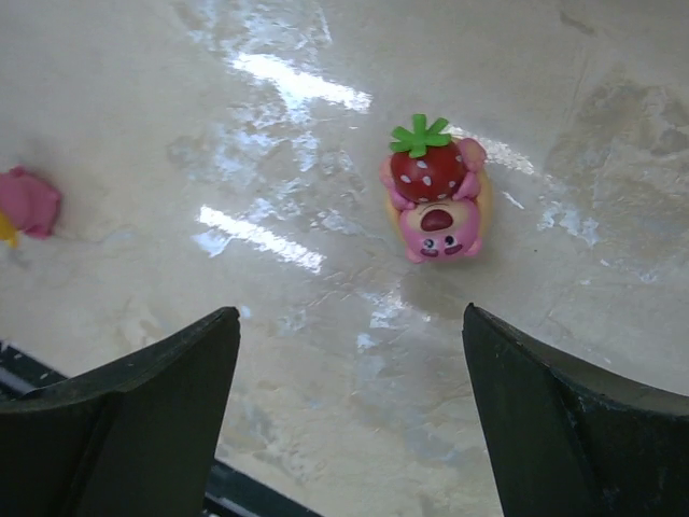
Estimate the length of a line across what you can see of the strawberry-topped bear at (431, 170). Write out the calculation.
Real span ≈ 3.5 cm
Edges: (423, 203), (444, 118)
Apparent span = √((444 − 423)² + (203 − 118)²) = 88 px
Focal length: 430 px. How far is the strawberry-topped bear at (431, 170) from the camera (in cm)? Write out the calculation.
Depth = focal length × real span ÷ apparent span = 430 × 3.5 ÷ 88 = 17.1 cm
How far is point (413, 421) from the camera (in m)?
0.246
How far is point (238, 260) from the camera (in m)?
0.258
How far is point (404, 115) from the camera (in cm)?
22.1
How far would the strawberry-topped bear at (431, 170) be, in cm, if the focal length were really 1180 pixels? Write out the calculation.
Depth = focal length × real span ÷ apparent span = 1180 × 3.5 ÷ 88 = 46.9 cm
